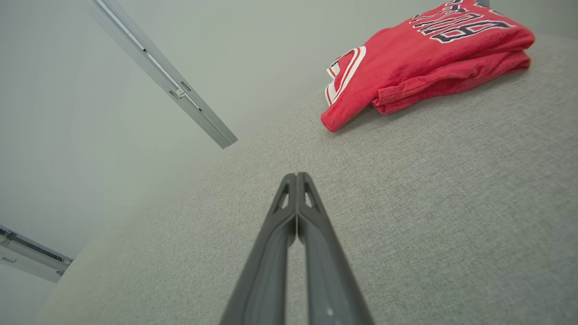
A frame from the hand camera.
1. What is the distance between the camera and the jersey at (420,54), in millimetres?
226 mm
2. Now find how far the jersey at (420,54) is from pixel (428,63). I need it in millimetres.
15 mm
3. what depth is pixel (164,58) at
I need it in millimetres.
664 mm
4. Out of pixel (428,63) and pixel (380,250), which one is the farther away?
pixel (428,63)
